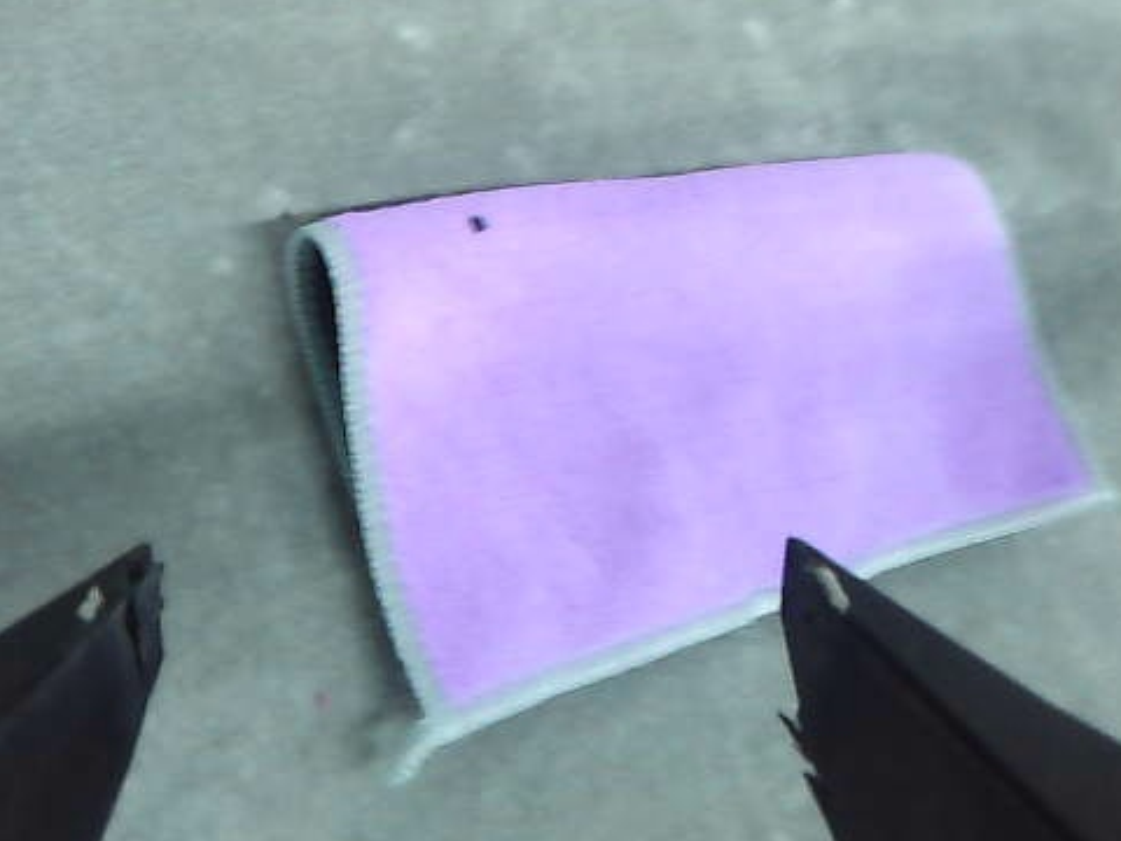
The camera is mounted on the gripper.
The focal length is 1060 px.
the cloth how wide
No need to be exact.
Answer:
approx. 12 centimetres
